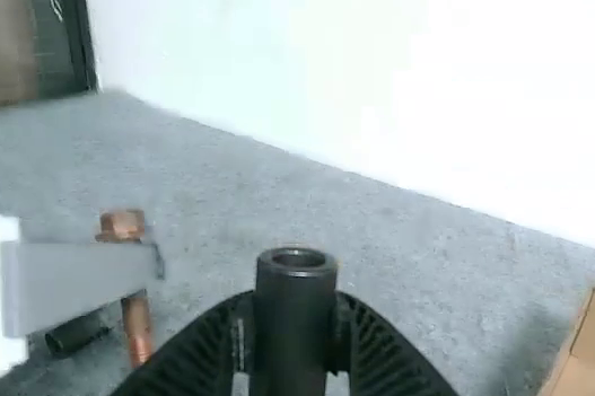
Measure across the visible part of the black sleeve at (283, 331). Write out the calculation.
Real span ~ 2.1 cm
Endpoints: (246, 329), (334, 335)
Span in the image = sqrt((334 - 246)**2 + (335 - 329)**2) = 88 px
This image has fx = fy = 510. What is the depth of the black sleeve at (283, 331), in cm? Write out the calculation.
Depth = focal length * real span / span in the image = 510 * 2.1 / 88 = 12.2 cm
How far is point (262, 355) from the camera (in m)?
0.118
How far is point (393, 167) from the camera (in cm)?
52.0
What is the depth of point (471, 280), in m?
0.382
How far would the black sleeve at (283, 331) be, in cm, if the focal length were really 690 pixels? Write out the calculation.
Depth = focal length * real span / span in the image = 690 * 2.1 / 88 = 16.5 cm
